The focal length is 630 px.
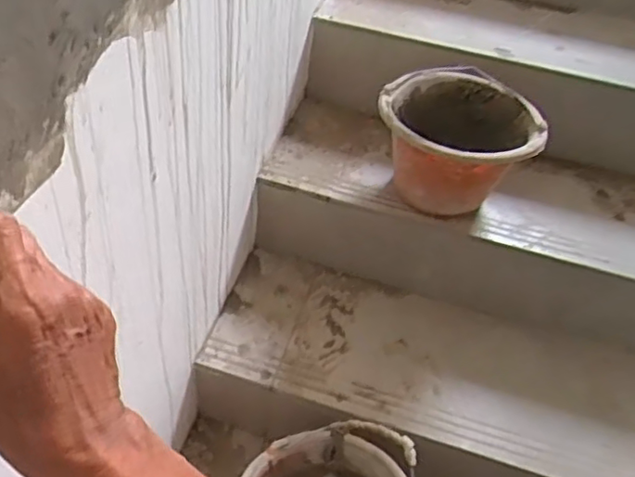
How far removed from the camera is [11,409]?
0.28m

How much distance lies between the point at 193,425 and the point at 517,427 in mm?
552

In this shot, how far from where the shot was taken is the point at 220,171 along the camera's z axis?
85.6 centimetres

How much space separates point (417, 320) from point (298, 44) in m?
0.52

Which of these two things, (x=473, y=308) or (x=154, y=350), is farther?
(x=473, y=308)

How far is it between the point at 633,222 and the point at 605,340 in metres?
0.21

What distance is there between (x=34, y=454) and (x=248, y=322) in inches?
30.19

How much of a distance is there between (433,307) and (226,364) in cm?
38.7

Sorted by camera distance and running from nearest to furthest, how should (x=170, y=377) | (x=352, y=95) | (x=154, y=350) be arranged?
(x=154, y=350)
(x=170, y=377)
(x=352, y=95)

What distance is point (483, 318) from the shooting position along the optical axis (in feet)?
3.87

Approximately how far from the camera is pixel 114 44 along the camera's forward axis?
1.651 feet

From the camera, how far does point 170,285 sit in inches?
31.14

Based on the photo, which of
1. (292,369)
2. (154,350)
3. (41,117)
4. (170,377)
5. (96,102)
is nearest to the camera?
(41,117)

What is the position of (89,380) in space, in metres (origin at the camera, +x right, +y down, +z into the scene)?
(-0.115, 0.071, 0.309)

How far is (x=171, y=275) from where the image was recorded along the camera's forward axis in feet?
2.56

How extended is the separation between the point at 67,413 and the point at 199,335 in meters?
0.70

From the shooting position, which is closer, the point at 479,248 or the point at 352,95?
the point at 479,248

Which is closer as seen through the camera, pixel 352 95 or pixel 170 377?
pixel 170 377

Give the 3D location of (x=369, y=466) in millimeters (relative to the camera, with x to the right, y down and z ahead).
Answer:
(77, 339, 940)

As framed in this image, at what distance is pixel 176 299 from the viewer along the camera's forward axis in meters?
0.82

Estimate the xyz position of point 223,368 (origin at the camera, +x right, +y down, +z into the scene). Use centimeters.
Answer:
(-15.0, 20.8, 99.4)

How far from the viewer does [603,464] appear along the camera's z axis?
926 millimetres

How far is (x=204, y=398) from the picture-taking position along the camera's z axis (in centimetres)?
108.6
